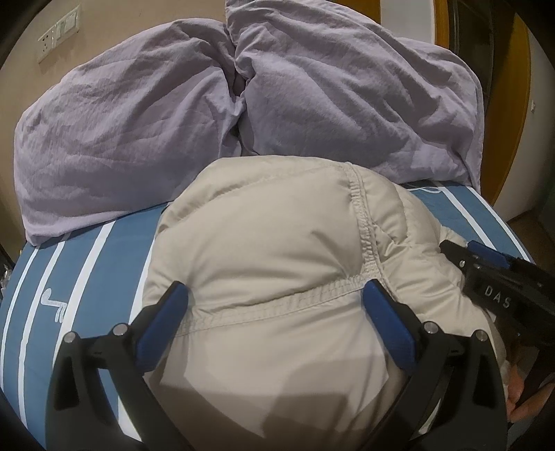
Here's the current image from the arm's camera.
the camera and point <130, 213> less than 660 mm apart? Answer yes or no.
Yes

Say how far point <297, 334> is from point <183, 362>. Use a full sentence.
The straight-line distance between point <297, 334> and point <183, 362> is 65 mm.

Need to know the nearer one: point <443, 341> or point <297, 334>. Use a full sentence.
Of the two, point <443, 341> and point <297, 334>, the one nearest the camera is point <443, 341>.

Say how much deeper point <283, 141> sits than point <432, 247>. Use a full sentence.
Measured from the camera, point <283, 141> sits behind point <432, 247> by 177 mm.

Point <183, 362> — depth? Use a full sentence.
From the viewpoint of this photo, point <183, 362> is 92 mm away.

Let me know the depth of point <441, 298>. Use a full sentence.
Point <441, 298> has a depth from the camera of 92 mm.

